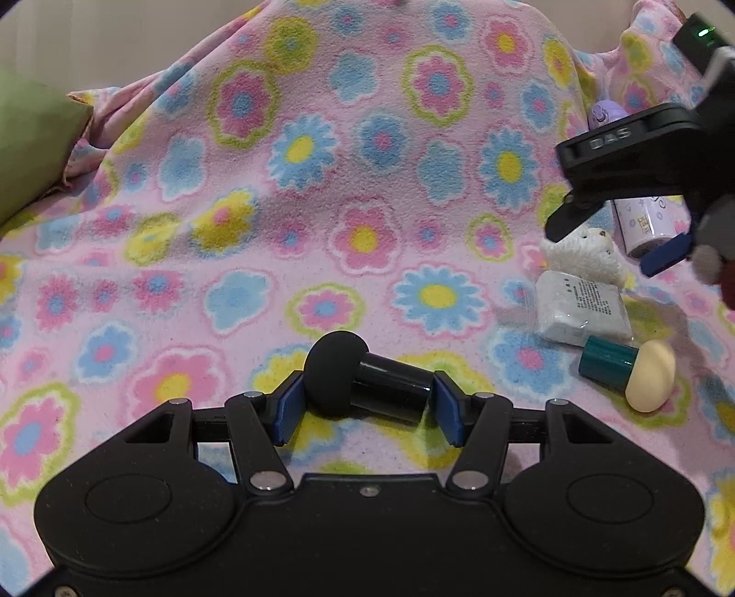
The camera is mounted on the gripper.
Operator: Is the point at (277, 87) nearer than 60 cm to the camera or not?
[A] No
[B] Yes
Robot: [B] Yes
Operator: Does the point at (607, 77) sit beyond the 60 cm mark from the camera?
[A] Yes
[B] No
Robot: [B] No
Operator: Can you tell if the point at (480, 318) is closer to the camera than the point at (527, 100)?
[A] No
[B] Yes
Robot: [B] Yes
